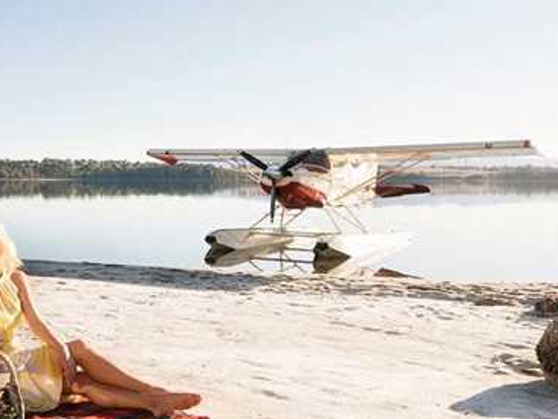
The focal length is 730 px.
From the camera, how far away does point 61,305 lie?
818 centimetres

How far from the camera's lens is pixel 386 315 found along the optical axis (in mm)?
8513

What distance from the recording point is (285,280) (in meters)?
12.0

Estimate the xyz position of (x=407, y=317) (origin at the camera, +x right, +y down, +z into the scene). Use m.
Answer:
(1.36, 1.18, 8.43)

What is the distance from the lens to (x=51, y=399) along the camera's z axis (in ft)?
13.0

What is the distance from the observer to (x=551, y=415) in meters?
4.90

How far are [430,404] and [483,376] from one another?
1078mm

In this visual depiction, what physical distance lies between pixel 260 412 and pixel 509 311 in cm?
560

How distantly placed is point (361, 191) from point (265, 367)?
56.2 feet

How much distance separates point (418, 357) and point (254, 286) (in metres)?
5.13

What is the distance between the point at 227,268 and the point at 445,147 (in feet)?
23.7

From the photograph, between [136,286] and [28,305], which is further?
[136,286]

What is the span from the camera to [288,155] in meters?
21.5

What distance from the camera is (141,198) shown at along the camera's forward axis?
61.9 metres

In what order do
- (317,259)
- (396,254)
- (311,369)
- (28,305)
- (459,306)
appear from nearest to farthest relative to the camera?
(28,305) < (311,369) < (459,306) < (317,259) < (396,254)

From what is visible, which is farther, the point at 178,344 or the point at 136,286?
the point at 136,286

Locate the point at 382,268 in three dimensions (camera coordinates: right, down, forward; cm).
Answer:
(239, 141, 1825)

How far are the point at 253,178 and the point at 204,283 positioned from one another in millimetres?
8830

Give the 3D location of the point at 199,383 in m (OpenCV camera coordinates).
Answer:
(-0.57, 1.23, 5.16)

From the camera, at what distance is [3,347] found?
12.3ft

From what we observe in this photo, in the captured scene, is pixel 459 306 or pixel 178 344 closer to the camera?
pixel 178 344

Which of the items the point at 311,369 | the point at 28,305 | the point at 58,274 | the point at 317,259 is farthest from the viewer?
the point at 317,259

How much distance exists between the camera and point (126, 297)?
29.9 feet
